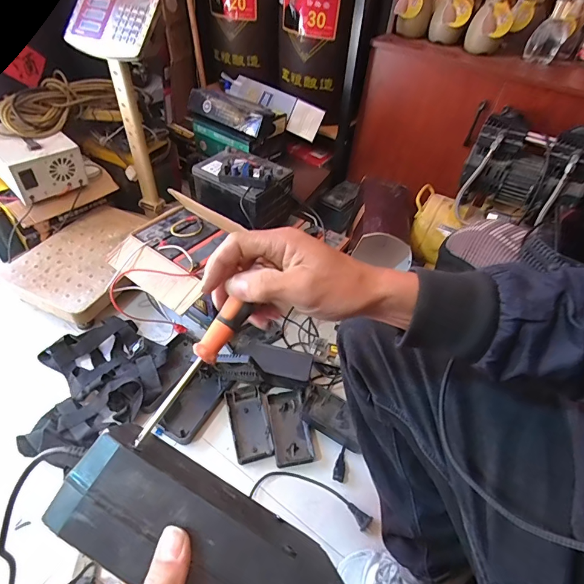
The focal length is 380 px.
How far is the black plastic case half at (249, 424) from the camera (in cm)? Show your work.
Opposite edges: (243, 384), (256, 461)
True size ≈ 18.2 cm
Size in pixels = √((256 - 243)² + (461 - 384)²) = 78 px
Distance = focal length · true size / size in pixels = 380 · 18.2 / 78 = 88.7 cm
